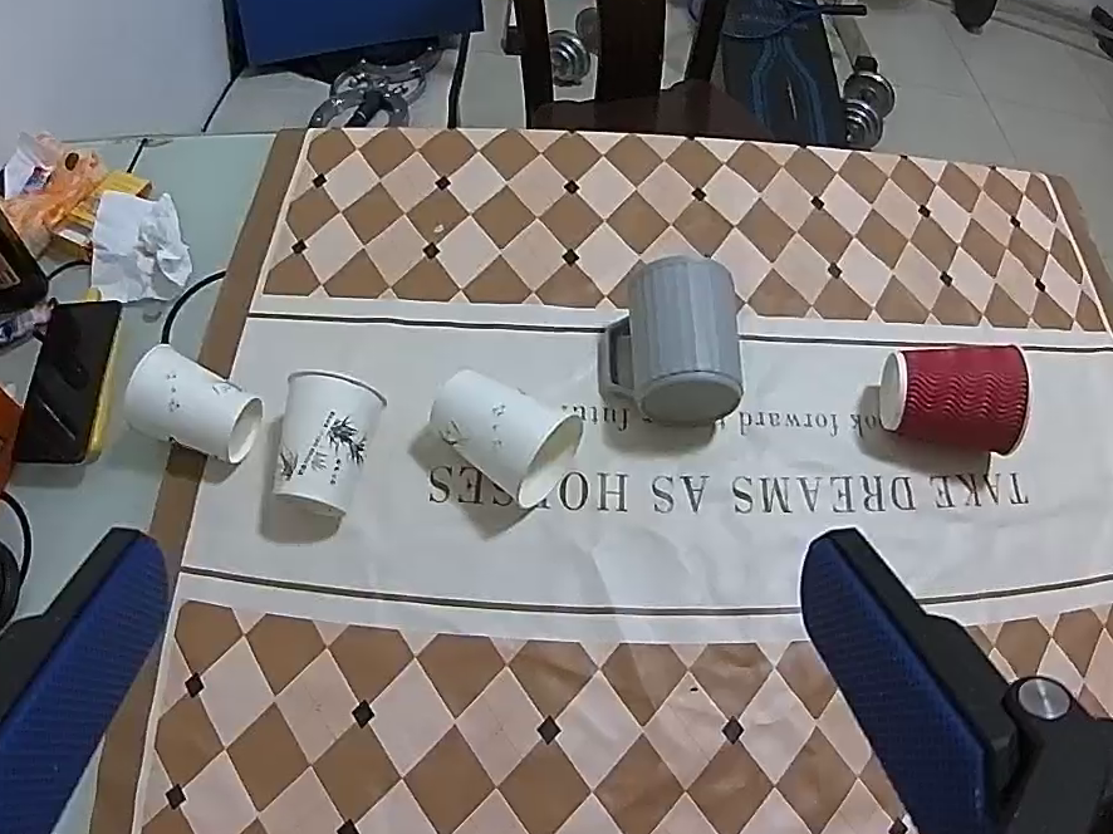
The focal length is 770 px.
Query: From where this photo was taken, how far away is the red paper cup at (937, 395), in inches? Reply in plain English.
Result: The camera is separated from the red paper cup at (937, 395) by 19.4 inches.
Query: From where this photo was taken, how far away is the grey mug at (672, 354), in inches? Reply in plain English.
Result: The camera is separated from the grey mug at (672, 354) by 20.4 inches.
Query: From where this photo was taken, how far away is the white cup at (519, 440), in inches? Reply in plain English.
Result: The camera is separated from the white cup at (519, 440) by 19.4 inches.
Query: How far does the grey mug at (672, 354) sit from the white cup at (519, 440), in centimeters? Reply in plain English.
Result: The distance from the white cup at (519, 440) to the grey mug at (672, 354) is 12.2 centimeters.
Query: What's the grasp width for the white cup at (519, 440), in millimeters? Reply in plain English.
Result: The physical width of the white cup at (519, 440) comes out to 59 millimeters.
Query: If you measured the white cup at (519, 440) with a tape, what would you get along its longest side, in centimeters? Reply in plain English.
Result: The object referred to as the white cup at (519, 440) is roughly 10.8 centimeters long.
